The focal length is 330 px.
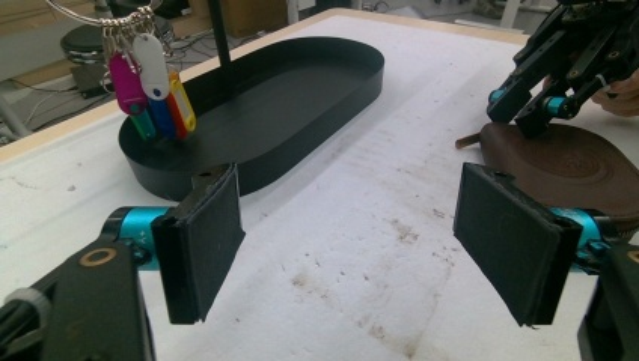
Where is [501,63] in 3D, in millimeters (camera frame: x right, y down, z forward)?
(231, -149, 414)

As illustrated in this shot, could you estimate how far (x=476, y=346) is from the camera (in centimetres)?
16.0

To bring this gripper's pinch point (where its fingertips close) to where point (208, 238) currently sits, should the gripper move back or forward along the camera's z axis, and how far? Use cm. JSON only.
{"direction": "back", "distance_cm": 3.5}

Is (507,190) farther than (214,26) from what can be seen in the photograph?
No

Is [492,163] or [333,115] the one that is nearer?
[492,163]

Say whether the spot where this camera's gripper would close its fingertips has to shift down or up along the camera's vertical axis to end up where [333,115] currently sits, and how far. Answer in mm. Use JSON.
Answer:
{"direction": "up", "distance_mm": 66}

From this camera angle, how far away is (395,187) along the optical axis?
0.248 metres

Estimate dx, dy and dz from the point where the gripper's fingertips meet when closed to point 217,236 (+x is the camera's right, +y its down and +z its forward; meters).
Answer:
(-0.036, 0.007, -0.029)

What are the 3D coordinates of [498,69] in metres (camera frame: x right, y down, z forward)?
(0.220, -0.137, 0.401)

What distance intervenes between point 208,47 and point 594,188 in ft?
8.173

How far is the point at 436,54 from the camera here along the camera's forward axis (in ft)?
1.455

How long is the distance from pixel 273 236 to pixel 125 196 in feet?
0.417

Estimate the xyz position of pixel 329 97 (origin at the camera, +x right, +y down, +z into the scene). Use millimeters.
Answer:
(10, -92, 359)

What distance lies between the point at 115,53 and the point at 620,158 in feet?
1.188

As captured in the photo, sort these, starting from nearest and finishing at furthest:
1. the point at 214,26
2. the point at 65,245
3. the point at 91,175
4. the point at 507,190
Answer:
1. the point at 507,190
2. the point at 65,245
3. the point at 91,175
4. the point at 214,26

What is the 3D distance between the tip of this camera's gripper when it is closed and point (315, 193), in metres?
0.133

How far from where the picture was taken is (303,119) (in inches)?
12.86

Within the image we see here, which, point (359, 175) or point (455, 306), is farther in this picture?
point (359, 175)

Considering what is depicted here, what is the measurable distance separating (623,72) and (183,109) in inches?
12.95

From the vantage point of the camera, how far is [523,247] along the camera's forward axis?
76 mm

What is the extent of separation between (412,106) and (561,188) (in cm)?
17.0

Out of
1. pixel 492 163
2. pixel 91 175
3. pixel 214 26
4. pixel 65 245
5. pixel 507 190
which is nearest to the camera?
pixel 507 190

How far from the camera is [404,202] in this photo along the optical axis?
0.772ft

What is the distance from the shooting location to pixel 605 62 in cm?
22.5

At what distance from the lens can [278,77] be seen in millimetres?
404

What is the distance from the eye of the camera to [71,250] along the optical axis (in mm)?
213

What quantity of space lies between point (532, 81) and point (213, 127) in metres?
0.286
